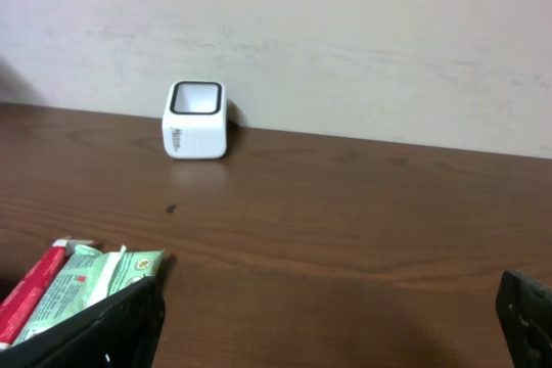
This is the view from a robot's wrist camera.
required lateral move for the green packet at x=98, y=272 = left
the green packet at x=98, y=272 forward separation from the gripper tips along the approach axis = 14 cm
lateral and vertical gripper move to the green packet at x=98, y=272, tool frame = left 19 cm, down 11 cm
